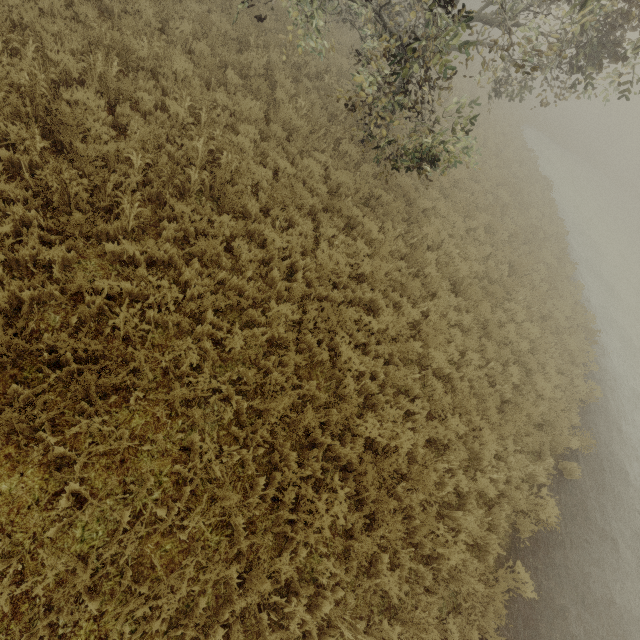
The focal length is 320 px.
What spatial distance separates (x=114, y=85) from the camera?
5.92 meters

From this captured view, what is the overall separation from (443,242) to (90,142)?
9.56 meters

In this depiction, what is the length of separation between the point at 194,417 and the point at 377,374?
3.63m

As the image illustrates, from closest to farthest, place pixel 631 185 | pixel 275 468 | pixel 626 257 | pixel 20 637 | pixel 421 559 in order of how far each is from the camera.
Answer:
1. pixel 20 637
2. pixel 275 468
3. pixel 421 559
4. pixel 626 257
5. pixel 631 185

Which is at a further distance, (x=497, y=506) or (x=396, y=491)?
(x=497, y=506)

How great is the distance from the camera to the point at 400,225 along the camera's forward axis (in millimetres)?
9172

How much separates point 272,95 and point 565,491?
13.4 m

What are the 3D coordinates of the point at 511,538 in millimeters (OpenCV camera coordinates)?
(4016, 4582, 6711)

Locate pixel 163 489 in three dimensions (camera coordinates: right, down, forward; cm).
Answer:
(-196, 212, 400)

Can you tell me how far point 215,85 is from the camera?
25.5 ft

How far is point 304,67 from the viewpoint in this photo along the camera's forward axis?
9.95 m

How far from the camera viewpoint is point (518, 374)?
920cm

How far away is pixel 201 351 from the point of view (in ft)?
16.1

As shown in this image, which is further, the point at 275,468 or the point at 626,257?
the point at 626,257

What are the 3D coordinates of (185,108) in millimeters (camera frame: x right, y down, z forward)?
(-2778, -4368, 6609)

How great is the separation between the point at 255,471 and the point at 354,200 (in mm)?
6985

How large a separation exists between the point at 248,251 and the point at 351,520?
15.8 feet

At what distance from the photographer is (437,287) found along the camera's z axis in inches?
357

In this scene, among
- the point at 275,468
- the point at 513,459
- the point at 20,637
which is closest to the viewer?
the point at 20,637

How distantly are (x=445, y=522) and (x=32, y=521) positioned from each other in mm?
5987

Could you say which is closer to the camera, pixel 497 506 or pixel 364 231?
pixel 497 506

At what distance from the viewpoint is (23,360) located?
12.6 ft

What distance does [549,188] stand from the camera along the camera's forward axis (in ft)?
71.7
